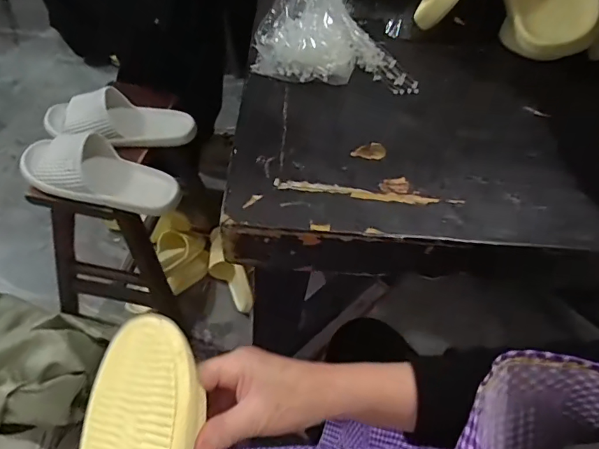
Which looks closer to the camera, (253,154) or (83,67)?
(253,154)

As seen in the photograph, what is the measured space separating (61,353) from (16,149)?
40.60 inches

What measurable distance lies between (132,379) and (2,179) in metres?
1.52

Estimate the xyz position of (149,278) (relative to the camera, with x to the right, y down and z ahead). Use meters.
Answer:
(-0.338, 0.121, 1.051)

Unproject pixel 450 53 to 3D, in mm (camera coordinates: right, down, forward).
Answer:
(170, -193, 524)

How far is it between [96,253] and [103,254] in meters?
0.02

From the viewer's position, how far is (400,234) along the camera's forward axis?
36.1 centimetres

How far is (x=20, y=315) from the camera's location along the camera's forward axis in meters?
1.19

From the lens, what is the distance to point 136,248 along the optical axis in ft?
3.08

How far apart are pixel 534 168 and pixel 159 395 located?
1.172ft

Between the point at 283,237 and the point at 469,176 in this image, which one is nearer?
the point at 283,237

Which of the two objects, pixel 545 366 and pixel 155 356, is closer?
pixel 545 366

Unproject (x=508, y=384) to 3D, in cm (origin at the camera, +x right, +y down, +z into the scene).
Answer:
(12.8, 9.8, 29.2)

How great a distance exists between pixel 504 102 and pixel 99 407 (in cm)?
46.1

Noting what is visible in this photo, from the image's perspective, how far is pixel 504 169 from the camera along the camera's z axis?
15.99 inches

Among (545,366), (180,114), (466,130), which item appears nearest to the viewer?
(545,366)

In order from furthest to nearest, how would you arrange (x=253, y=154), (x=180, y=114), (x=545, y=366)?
(x=180, y=114)
(x=253, y=154)
(x=545, y=366)

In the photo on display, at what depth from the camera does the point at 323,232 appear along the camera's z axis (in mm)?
355

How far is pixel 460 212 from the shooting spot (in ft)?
1.24

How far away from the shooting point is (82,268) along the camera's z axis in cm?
104.3

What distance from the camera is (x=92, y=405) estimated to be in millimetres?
365

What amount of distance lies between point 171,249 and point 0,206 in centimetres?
67.0

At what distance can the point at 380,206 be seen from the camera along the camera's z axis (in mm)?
376
